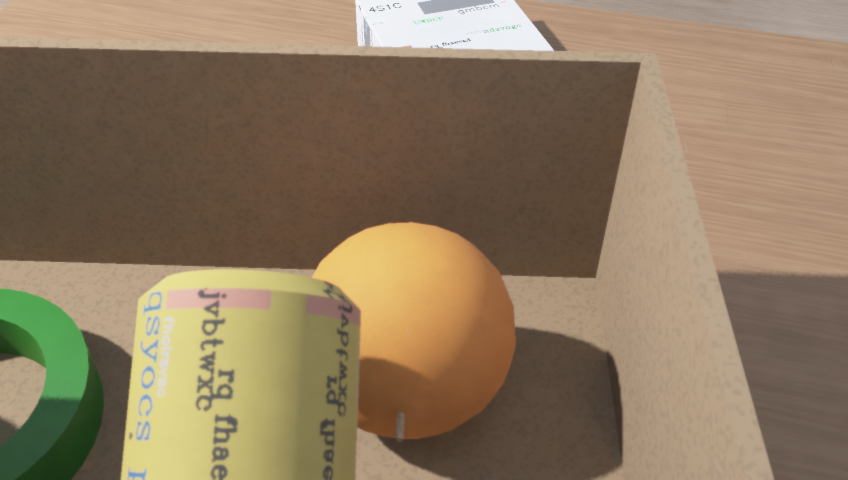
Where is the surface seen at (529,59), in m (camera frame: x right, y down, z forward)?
(0.039, -0.067, 0.325)

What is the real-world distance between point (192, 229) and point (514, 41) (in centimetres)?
21.2

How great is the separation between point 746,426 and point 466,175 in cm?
18.0

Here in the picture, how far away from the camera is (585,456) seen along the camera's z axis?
339 mm

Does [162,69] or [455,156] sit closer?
[162,69]

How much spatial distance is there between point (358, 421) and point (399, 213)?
104 mm

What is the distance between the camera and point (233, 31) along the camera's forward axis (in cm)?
56.3

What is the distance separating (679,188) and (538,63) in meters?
0.081

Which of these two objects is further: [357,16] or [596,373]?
[357,16]

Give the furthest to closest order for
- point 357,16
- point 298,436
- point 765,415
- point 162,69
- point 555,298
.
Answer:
point 357,16 → point 555,298 → point 765,415 → point 162,69 → point 298,436

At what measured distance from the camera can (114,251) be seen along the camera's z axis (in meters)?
0.405

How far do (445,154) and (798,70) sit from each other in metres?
0.290

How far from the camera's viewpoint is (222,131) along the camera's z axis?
353 mm

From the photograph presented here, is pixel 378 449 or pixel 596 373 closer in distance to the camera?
pixel 378 449

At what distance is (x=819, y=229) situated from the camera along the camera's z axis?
435 mm

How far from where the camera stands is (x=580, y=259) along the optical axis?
1.304 feet

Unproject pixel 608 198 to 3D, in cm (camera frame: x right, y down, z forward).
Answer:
(7.8, -1.8, 37.1)

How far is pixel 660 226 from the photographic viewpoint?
288 mm

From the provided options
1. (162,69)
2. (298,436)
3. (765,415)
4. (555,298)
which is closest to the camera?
(298,436)

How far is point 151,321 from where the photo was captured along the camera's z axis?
228 mm

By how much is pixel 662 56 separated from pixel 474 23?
4.97 inches

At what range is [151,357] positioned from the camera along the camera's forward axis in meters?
0.225

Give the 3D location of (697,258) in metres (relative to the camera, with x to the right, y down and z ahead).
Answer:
(0.079, 0.005, 0.252)
